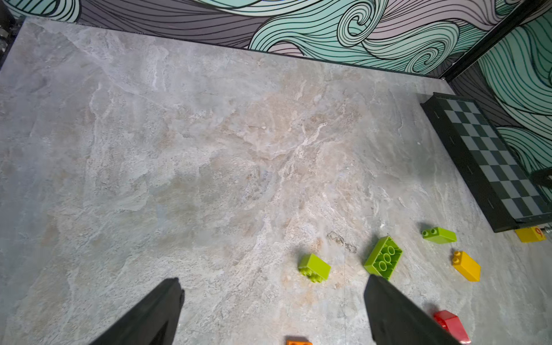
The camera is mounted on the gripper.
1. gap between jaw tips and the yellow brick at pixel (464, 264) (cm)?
44.8
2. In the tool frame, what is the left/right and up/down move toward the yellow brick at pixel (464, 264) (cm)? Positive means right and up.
[35.2, -20.6]
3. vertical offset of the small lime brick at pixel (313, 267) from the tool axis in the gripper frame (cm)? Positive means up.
-13.3
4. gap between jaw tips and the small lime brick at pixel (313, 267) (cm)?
18.6
